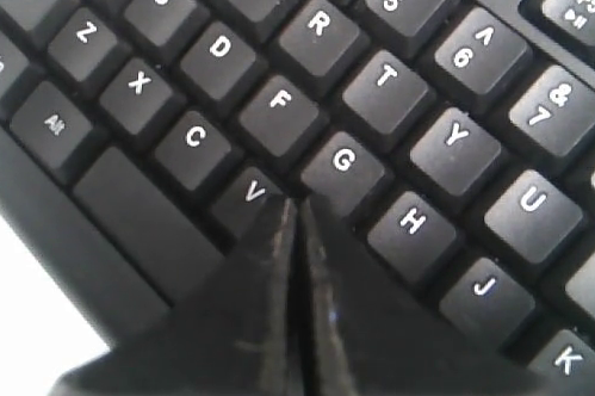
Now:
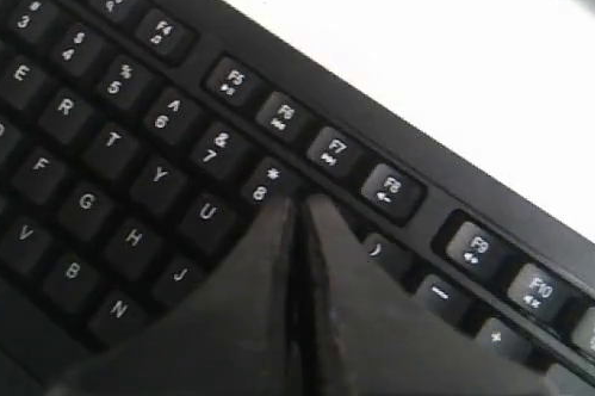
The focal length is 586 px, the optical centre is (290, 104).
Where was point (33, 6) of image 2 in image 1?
out of view
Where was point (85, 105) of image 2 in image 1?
[348, 24]
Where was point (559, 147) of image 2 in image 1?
out of view
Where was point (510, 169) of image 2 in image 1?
out of view
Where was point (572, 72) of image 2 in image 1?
out of view
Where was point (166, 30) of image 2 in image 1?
out of view
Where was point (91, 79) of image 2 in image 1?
out of view
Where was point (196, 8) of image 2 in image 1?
out of view
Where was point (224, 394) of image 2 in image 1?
on the gripper
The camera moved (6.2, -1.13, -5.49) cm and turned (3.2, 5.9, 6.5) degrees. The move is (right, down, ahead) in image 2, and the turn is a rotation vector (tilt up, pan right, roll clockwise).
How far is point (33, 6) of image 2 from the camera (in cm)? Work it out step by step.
Match in image 1: out of view, so can't triangulate
Estimated depth: about 19.2 cm
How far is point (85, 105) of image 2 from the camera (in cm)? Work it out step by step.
Match in image 1: (348, 24)
Lens distortion: small
Without the rotation = (348, 24) rotated by (-3.2, -5.9, -6.5) degrees = (280, 55)
Shift in x = 280 - 85 = 195 px
Pixels from centre = 280 - 290 = -10 px
Depth = (focal length * move right - pixels from centre * move ahead) / shift = (586 * 6.2 - (-10) * (-5.49)) / 195 = (3633.2 - 54.9) / 195 = 3578.3 / 195 = 18.4 cm
